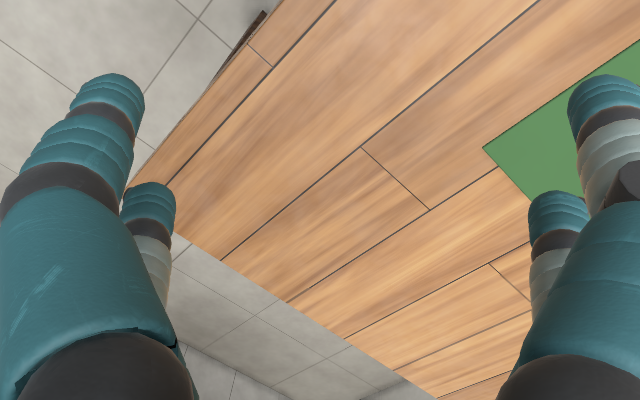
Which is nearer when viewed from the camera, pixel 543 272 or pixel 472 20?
pixel 543 272

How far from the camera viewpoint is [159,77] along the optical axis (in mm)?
1216

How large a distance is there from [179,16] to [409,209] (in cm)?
89.9

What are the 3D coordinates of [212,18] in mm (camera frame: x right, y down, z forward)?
(-283, -478, 1103)

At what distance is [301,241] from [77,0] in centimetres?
98.8

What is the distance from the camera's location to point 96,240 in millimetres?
61

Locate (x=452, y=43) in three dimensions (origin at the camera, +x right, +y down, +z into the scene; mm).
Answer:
(128, -151, 404)

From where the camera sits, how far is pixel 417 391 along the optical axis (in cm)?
204.4

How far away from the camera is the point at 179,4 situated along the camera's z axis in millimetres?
1087

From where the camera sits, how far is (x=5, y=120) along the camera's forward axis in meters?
1.34

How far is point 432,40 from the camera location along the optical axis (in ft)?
1.32

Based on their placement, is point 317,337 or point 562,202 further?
point 317,337

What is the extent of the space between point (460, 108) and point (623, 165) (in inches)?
15.41

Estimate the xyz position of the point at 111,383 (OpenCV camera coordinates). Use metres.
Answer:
(-0.022, 0.019, 0.043)

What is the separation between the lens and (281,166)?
50.7cm

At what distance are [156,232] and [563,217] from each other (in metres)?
0.12

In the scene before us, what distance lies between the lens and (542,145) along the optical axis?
1.513 feet

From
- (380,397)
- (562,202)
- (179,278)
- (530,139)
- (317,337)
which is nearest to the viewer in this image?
(562,202)

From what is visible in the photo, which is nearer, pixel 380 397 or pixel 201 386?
pixel 201 386

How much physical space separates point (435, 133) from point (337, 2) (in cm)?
17.4

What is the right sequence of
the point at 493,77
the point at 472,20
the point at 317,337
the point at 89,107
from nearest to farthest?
the point at 89,107 → the point at 472,20 → the point at 493,77 → the point at 317,337

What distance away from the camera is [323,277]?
62.5 cm

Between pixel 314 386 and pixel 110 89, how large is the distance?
2.37 metres
